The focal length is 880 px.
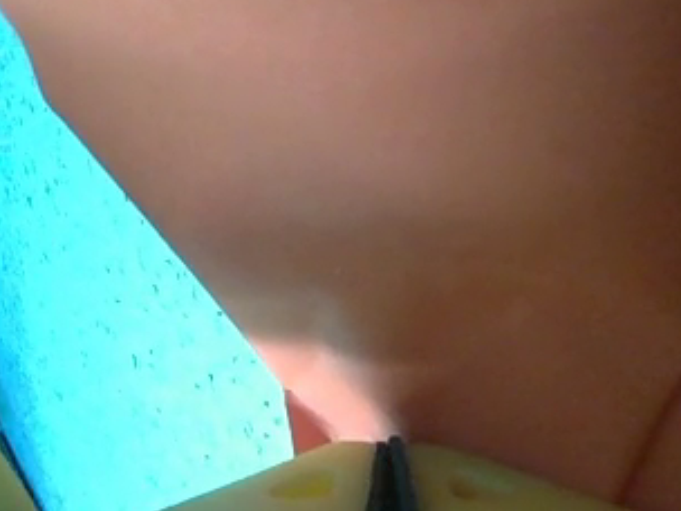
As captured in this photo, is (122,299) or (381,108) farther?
(122,299)

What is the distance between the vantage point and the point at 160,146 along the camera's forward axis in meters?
0.09

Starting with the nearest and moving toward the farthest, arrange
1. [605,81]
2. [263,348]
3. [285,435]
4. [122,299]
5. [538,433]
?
1. [605,81]
2. [538,433]
3. [263,348]
4. [285,435]
5. [122,299]

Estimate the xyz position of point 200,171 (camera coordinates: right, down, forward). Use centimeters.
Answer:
(-1.4, -0.8, 8.7)

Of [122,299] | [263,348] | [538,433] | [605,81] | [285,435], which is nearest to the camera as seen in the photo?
[605,81]

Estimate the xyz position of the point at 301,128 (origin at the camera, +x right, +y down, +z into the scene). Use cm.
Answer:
(-0.3, -1.1, 7.6)

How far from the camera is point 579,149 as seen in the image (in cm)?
6.2

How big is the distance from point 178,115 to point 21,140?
0.17 metres

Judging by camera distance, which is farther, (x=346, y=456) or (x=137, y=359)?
(x=137, y=359)

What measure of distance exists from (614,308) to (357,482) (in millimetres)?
29

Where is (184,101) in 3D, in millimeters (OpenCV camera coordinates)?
(-15, -15, 83)

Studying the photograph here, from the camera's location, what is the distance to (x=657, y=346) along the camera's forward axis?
0.07 m

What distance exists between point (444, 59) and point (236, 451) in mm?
111

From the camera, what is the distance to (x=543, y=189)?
66 millimetres

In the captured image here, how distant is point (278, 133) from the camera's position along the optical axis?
3.05 inches

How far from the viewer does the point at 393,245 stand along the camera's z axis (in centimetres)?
7.7

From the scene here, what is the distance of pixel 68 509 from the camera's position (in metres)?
0.35

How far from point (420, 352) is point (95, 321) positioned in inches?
6.09

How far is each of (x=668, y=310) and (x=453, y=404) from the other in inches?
1.05

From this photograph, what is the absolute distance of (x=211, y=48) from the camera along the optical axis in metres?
0.08

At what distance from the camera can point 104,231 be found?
19.2 centimetres
